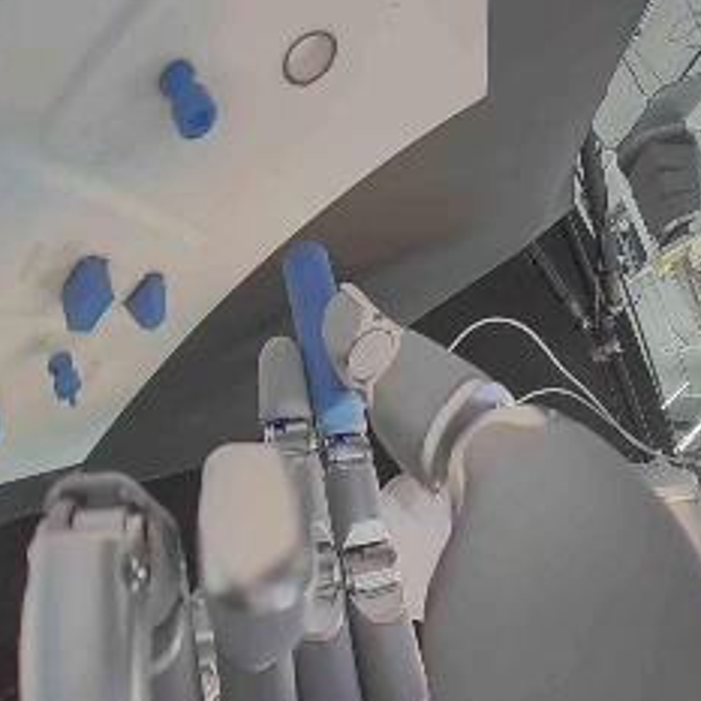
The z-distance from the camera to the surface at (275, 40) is 14.1 centimeters.
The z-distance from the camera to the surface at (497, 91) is 24.1 centimeters.
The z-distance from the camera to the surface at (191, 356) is 32.5 centimeters.
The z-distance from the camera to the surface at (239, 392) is 47.2 centimeters.
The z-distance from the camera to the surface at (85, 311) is 16.3 centimeters.
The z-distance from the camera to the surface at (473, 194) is 36.0 centimeters.
